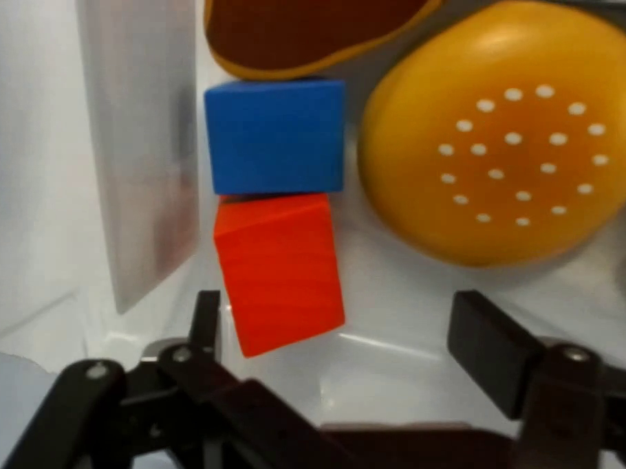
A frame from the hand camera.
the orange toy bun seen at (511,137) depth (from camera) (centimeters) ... 12.0
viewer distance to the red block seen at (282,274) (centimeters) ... 13.9
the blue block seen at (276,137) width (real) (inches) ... 1.5
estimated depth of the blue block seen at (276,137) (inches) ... 5.4
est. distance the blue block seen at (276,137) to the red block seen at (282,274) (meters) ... 0.037
